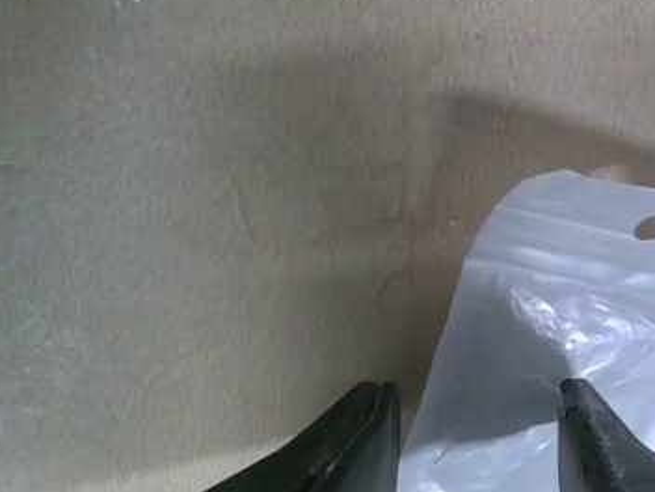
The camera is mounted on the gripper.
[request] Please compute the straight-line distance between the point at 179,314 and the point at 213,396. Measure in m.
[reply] ~0.017 m
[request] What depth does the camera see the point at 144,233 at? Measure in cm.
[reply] ~14.1 cm
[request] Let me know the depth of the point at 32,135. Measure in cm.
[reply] ~13.5 cm
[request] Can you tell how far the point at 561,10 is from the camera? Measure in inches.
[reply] ~5.1 in
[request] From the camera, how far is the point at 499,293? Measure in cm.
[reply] ~14.5 cm
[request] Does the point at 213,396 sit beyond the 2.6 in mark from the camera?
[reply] yes
